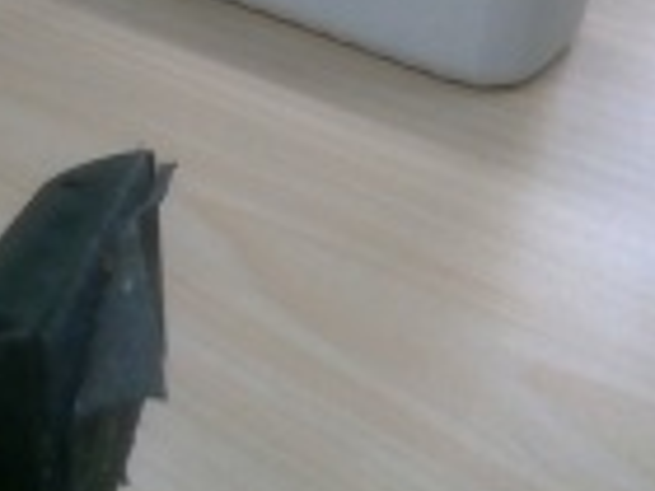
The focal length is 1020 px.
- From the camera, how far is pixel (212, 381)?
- 19.3cm.
